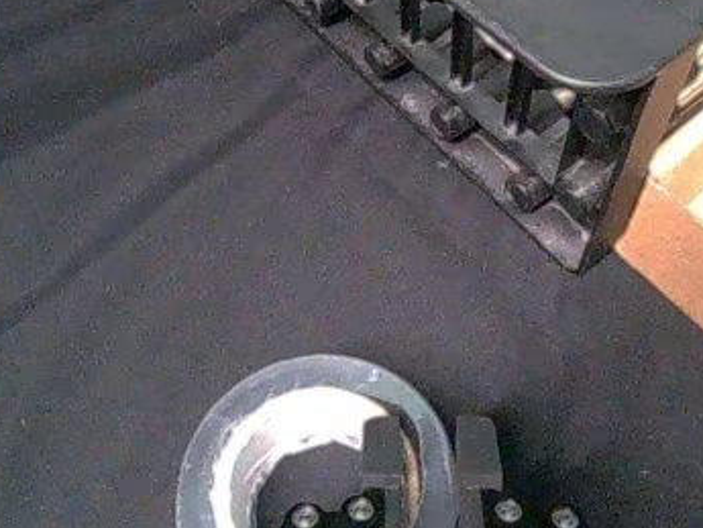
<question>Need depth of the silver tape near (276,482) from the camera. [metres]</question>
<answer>Estimated at 0.192 m.</answer>
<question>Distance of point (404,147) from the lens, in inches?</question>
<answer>Estimated at 9.6 in.</answer>
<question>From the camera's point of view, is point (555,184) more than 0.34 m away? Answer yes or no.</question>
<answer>no</answer>
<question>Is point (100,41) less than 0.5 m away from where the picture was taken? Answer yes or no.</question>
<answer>yes</answer>
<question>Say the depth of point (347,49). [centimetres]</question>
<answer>Looks like 26.0 cm.</answer>
